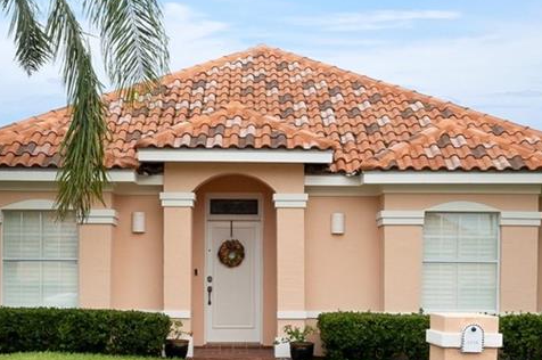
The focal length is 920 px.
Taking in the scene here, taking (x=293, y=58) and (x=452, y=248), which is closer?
(x=452, y=248)

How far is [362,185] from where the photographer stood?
51.6 feet

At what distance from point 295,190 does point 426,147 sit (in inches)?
94.2

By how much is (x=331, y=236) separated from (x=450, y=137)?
2.76 meters

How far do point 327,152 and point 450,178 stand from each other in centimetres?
208

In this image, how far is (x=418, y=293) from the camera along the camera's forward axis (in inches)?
607

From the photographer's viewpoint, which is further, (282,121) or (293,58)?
(293,58)

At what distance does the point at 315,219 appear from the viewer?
632 inches

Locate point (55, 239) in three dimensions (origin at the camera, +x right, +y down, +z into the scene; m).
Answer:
(-3.71, 1.03, 15.75)

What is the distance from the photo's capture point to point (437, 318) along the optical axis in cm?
833

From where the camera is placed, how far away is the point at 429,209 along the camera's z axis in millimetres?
15579

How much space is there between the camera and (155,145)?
15115 millimetres

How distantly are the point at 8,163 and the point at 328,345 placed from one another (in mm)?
6091

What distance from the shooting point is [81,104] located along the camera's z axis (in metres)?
13.3

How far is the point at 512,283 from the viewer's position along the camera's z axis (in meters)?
15.5

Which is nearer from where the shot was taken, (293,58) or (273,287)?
(273,287)

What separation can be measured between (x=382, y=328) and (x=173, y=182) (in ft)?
14.0

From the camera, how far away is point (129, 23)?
1215 centimetres

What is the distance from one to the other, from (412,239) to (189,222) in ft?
12.5

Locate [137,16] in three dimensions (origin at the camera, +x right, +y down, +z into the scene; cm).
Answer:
(-177, -216, 1218)

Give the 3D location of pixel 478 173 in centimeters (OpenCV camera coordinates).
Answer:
(343, -10, 1519)
